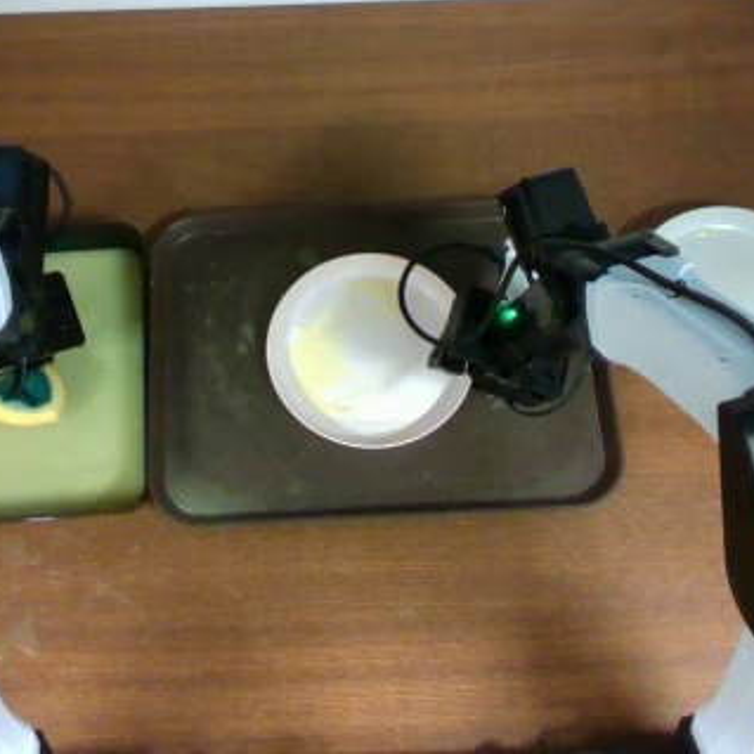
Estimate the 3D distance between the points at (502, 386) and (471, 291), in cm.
7.9
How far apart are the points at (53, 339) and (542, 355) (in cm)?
37.6
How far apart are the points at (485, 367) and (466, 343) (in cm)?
2.4
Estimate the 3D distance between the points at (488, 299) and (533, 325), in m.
0.074
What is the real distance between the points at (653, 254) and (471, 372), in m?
0.213
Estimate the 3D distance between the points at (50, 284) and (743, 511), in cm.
55.1
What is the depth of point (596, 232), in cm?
75.7
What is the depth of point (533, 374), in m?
0.847
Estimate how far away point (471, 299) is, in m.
0.854
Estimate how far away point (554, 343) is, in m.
0.784
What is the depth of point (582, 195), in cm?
76.3
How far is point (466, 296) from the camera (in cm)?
85.8
